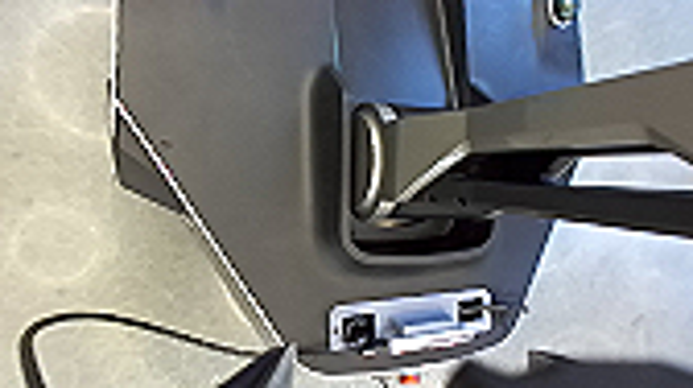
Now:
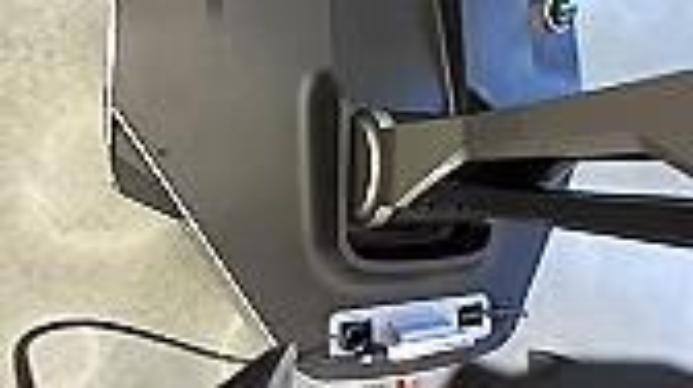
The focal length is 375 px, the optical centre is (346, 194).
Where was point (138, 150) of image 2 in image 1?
[142, 145]
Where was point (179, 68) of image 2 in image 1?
[182, 61]
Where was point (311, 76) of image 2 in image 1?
[315, 71]
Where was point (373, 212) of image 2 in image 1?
[374, 207]
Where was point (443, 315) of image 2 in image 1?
[444, 310]
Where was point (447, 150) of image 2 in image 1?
[451, 142]
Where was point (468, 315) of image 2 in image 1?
[468, 311]
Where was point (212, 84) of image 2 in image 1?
[215, 78]
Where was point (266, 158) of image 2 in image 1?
[269, 153]
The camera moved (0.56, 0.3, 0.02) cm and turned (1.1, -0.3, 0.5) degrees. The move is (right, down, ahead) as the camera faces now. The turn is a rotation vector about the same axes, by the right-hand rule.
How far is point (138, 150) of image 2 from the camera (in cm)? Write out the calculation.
Same point in image 1: (142, 145)
Lens distortion: small
Without the rotation = (142, 145) rotated by (-1.1, 0.3, -0.5) degrees = (145, 154)
Shift in x = 145 - 138 = 7 px, too small to triangulate
Depth ≈ 36.6 cm
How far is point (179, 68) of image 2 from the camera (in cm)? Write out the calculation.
Same point in image 1: (182, 61)
Lens distortion: small
Without the rotation = (182, 61) rotated by (-1.1, 0.3, -0.5) degrees = (184, 71)
Shift in x = 184 - 179 = 5 px, too small to triangulate
Depth ≈ 38.0 cm
